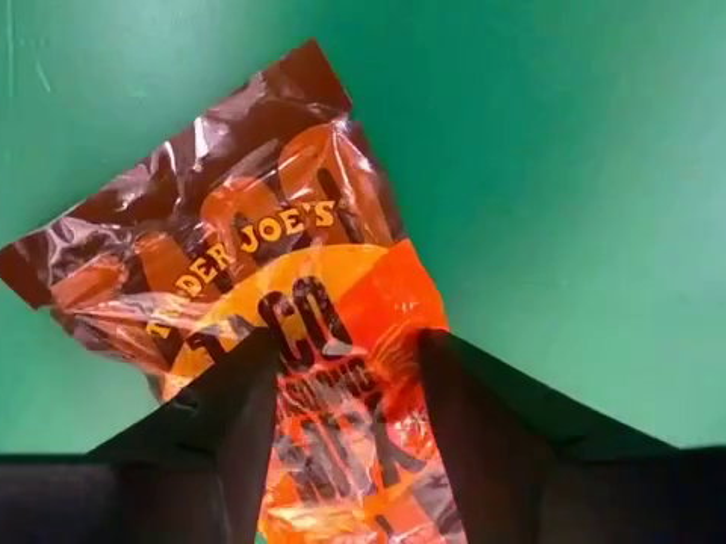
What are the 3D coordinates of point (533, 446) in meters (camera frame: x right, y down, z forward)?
(0.022, 0.023, 0.068)

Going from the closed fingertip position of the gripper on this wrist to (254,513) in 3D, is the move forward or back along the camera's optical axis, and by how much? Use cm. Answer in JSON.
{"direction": "back", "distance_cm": 3.2}

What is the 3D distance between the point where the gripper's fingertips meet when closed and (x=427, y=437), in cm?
2.5

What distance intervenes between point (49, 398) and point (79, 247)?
53mm

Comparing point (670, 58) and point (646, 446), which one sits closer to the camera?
point (646, 446)

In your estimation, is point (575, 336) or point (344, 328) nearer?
point (344, 328)

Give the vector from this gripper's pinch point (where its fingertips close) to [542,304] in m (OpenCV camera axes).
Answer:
(0.044, -0.010, 0.016)

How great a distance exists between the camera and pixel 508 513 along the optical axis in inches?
2.93

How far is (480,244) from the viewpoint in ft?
0.379

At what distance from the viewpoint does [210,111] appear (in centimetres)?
9.1

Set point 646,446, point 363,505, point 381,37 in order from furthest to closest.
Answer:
point 363,505 > point 381,37 > point 646,446

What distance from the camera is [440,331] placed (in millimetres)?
106

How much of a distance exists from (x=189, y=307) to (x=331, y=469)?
49 millimetres

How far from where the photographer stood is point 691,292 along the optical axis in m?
0.129

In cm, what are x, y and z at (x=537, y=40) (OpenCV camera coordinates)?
(3.3, -4.4, 9.7)

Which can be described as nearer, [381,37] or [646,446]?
[646,446]

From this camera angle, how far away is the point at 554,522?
0.210 feet

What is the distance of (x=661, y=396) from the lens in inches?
5.68

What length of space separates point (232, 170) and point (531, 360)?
91 mm

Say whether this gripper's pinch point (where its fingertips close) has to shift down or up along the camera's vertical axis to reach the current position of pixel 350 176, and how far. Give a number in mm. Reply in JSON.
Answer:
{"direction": "up", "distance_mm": 36}

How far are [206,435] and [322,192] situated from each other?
0.169 feet

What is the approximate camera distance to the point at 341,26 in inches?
3.58

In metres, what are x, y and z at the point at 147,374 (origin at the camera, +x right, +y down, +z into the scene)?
(-0.048, 0.023, 0.106)

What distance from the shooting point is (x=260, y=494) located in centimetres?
8.4

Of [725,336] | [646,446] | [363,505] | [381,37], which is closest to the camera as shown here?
[646,446]

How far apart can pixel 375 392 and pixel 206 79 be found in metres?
0.073

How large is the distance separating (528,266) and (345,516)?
0.073 meters
